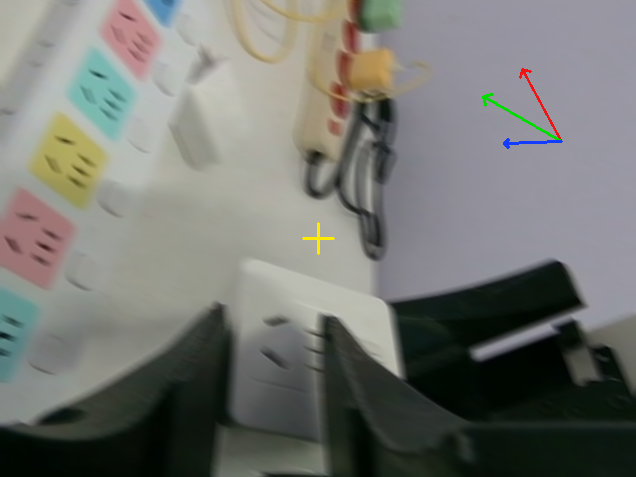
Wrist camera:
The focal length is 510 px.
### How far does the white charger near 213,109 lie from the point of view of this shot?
340 mm

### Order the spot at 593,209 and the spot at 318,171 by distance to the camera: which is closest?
the spot at 318,171

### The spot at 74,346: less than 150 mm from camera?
no

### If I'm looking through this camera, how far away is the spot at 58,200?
229 mm

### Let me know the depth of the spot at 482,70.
782 mm

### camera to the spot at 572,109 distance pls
727 mm

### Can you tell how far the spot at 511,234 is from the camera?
750 mm

